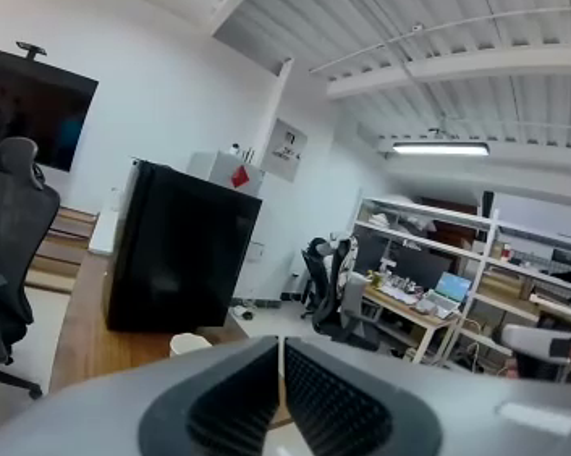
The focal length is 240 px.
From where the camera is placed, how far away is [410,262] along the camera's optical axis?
102.66 inches

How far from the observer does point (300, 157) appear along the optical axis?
2.682 metres

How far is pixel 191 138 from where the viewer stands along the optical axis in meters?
2.100

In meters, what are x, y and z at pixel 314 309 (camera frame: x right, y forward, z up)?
(0.379, 3.065, -1.054)

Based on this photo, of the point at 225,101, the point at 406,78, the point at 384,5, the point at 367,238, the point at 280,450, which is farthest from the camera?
the point at 367,238

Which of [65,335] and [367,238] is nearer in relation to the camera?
[65,335]

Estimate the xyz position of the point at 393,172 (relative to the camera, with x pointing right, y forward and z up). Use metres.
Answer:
(1.878, 4.001, 0.958)

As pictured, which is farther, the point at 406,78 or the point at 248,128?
the point at 248,128

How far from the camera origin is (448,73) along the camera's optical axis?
1.600 meters

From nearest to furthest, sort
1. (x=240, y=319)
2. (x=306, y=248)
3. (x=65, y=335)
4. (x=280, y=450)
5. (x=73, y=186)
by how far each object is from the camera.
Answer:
1. (x=280, y=450)
2. (x=65, y=335)
3. (x=73, y=186)
4. (x=240, y=319)
5. (x=306, y=248)

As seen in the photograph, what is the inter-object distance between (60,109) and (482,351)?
174.49 inches

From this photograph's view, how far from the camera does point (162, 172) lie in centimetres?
55.7

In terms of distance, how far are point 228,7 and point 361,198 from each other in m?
2.991

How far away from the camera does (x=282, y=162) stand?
2560 millimetres

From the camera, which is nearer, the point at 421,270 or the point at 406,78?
the point at 406,78

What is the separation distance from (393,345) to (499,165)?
9.114 ft

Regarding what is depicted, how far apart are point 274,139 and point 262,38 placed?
1.097m

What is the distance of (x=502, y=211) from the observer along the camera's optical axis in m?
3.785

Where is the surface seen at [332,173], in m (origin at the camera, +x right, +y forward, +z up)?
(0.639, 3.245, 0.734)

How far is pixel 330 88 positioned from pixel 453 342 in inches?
125.99

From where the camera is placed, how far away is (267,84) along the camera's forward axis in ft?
7.974

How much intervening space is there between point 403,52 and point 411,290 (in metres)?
2.318

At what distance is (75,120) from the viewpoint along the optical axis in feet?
4.132
